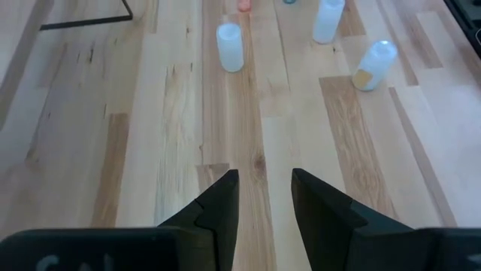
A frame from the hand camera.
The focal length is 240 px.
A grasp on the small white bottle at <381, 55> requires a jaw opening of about 3 centimetres.
